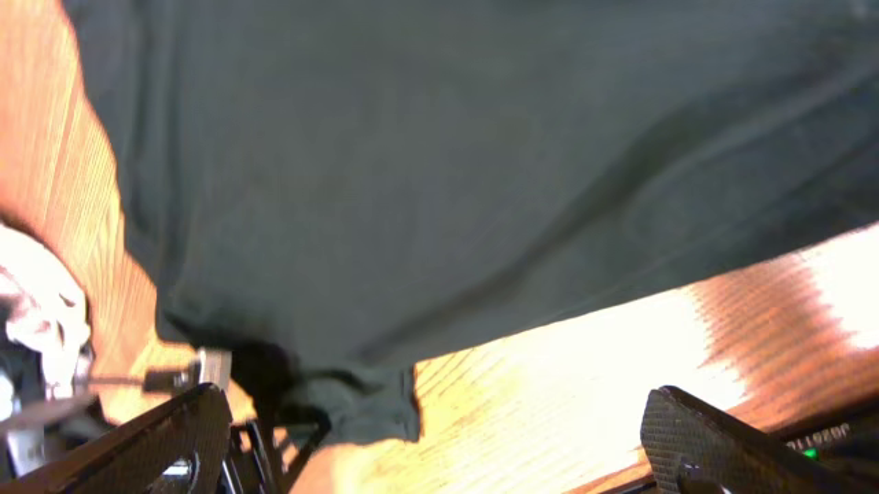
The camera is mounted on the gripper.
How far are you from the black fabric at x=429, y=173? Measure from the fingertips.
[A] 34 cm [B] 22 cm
[B] 22 cm
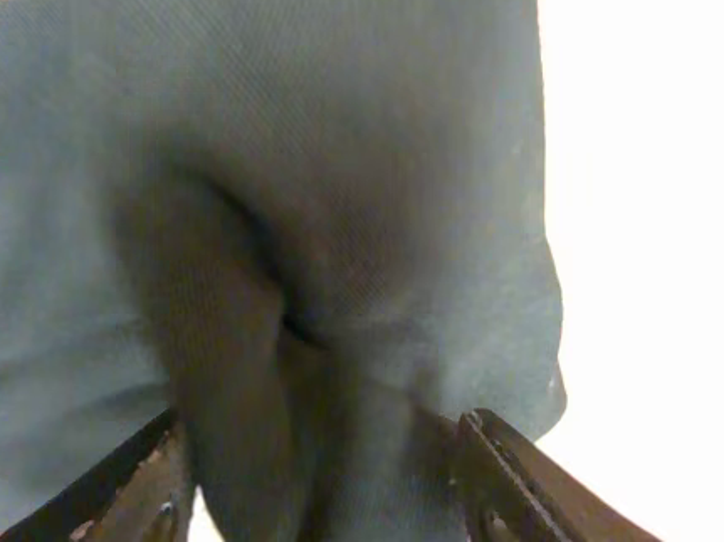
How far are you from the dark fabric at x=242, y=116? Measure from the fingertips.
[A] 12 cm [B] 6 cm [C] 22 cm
[B] 6 cm
